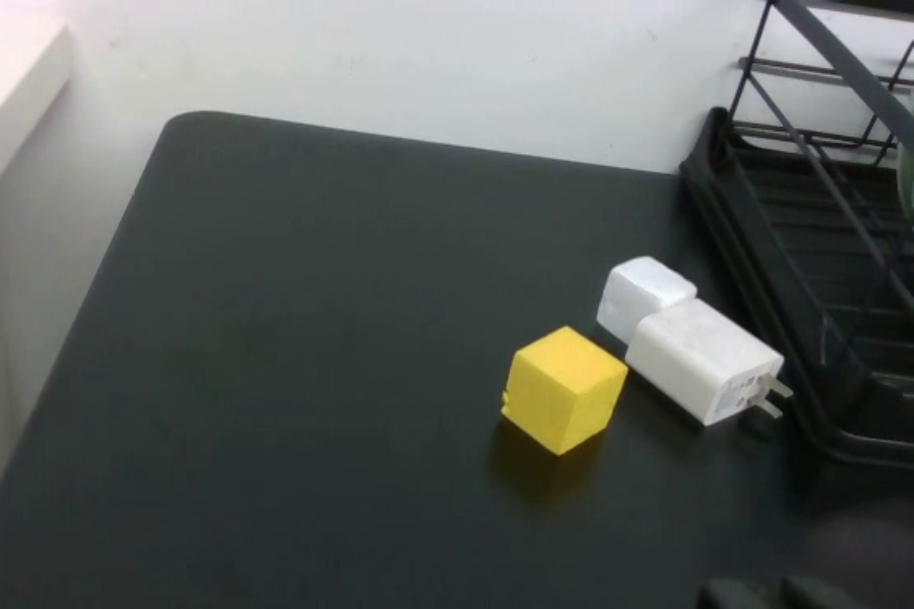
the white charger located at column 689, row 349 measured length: 7.8 cm
